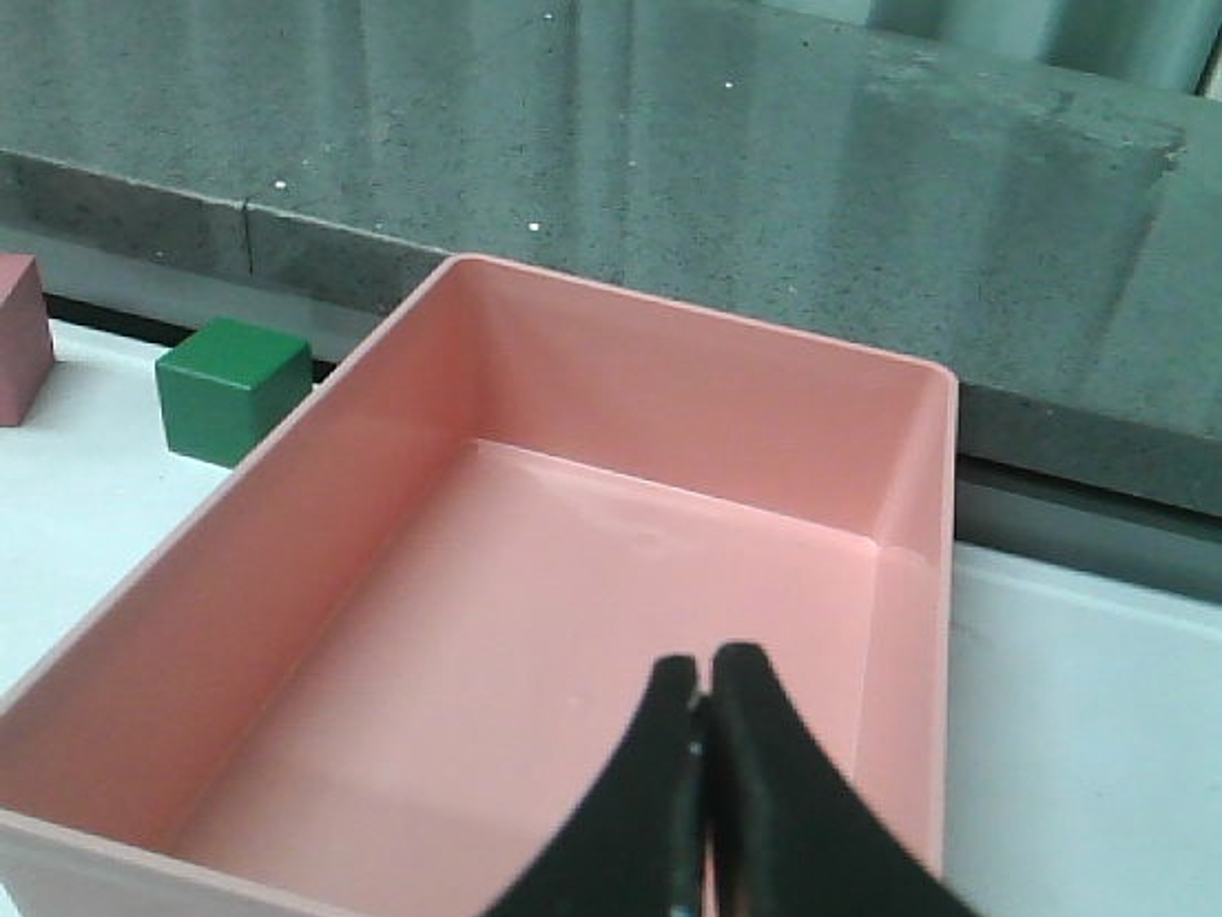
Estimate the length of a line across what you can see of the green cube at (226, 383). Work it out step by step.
True size: about 7.0 cm
Endpoints: (169, 439), (279, 333)
Size in pixels = sqrt((279 - 169)^2 + (439 - 333)^2) = 153 px
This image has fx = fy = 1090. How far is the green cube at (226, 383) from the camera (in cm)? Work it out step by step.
Depth = focal length * true size / size in pixels = 1090 * 7.0 / 153 = 49.9 cm
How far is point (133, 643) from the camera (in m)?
0.318
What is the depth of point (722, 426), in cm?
52.6
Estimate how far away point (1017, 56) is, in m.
1.056
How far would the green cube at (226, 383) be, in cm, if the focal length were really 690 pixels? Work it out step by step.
Depth = focal length * true size / size in pixels = 690 * 7.0 / 153 = 31.6 cm
